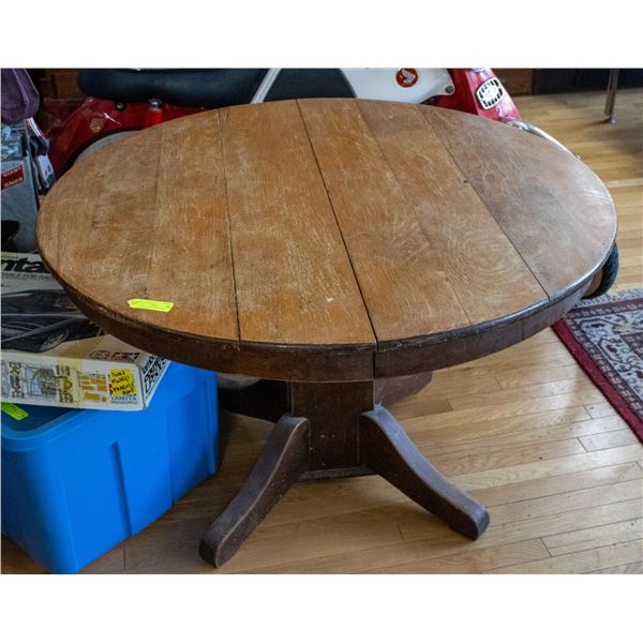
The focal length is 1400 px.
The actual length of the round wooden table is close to 104 centimetres.
